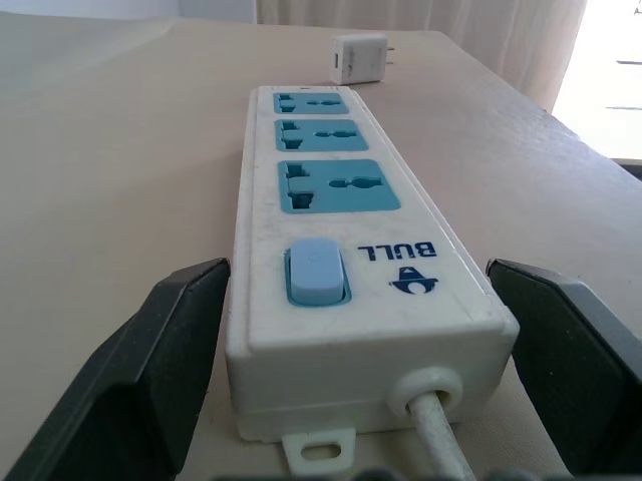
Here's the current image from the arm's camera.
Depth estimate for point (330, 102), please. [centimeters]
18.6 centimeters
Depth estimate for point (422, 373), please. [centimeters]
7.8 centimeters
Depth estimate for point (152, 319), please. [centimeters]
6.9 centimeters
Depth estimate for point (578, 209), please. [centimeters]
17.5 centimeters
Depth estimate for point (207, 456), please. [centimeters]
8.6 centimeters
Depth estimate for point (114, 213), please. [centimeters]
15.9 centimeters
